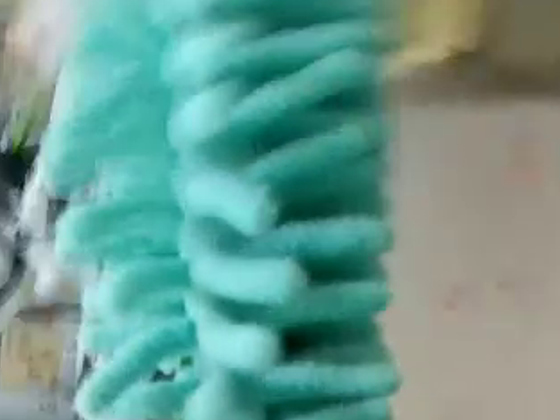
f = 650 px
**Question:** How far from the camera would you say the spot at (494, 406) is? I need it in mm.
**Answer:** 544 mm

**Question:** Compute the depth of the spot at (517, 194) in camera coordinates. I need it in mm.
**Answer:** 553 mm

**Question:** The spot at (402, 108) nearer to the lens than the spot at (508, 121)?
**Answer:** no

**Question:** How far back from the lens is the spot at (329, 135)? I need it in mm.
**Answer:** 102 mm

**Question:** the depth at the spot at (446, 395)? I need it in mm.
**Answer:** 605 mm

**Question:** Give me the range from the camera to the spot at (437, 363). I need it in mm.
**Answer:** 626 mm

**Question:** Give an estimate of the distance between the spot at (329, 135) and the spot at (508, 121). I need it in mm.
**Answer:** 519 mm

